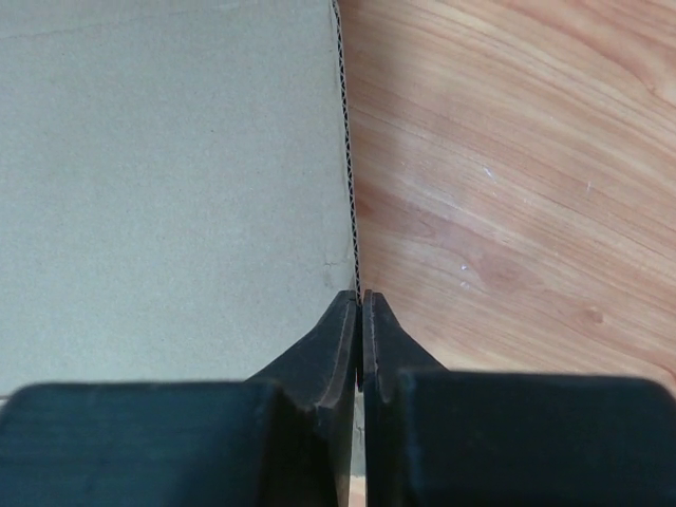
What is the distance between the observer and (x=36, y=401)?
0.035 metres

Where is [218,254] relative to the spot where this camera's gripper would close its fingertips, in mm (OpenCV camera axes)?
(-48, -17, 30)

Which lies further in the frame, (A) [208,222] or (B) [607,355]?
(B) [607,355]

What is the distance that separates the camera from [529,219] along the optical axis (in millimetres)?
183

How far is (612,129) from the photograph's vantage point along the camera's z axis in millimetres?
171

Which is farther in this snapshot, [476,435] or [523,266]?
[523,266]

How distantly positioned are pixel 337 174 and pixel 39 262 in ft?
0.405

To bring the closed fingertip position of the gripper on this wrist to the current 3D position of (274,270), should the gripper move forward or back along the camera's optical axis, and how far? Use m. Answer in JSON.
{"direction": "forward", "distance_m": 0.031}

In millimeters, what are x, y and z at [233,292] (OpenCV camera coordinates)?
(-41, 15, 183)

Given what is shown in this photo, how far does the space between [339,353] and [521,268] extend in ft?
0.403

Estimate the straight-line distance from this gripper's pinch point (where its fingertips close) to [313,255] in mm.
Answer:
35

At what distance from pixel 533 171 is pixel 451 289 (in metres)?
0.059

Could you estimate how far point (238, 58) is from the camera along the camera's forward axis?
163mm

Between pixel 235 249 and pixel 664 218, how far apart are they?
17.6 centimetres

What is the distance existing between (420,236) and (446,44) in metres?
0.073

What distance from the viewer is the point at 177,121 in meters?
0.168

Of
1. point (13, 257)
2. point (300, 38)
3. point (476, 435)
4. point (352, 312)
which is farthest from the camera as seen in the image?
point (13, 257)

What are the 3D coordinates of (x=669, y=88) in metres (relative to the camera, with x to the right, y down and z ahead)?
(0.127, -0.063, 0.165)

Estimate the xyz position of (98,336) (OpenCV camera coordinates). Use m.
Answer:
(-0.098, 0.034, 0.190)

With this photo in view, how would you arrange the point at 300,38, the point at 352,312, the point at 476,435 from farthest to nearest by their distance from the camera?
1. the point at 300,38
2. the point at 352,312
3. the point at 476,435

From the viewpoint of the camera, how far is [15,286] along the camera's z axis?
0.187 meters

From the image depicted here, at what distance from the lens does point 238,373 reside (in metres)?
0.192

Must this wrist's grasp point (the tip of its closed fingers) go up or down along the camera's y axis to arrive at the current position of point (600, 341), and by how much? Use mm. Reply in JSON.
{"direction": "down", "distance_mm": 23}

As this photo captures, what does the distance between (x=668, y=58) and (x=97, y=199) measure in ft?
0.729

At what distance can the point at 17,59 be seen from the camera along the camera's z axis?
6.55 inches

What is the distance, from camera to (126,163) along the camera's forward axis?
0.173 meters
